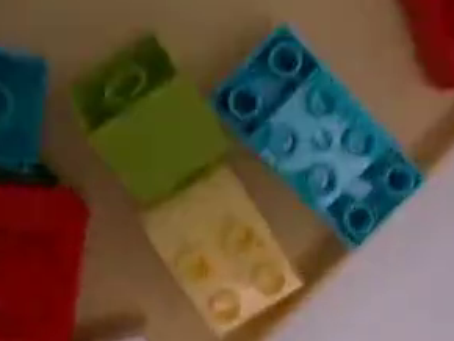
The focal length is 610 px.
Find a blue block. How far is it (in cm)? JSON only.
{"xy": [318, 136], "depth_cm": 17.8}
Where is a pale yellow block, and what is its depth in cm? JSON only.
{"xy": [221, 249], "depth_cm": 18.5}
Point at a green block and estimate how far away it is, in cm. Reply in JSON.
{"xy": [154, 130], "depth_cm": 16.7}
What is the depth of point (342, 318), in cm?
21.7
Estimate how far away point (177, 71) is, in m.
0.16
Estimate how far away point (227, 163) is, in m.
0.19
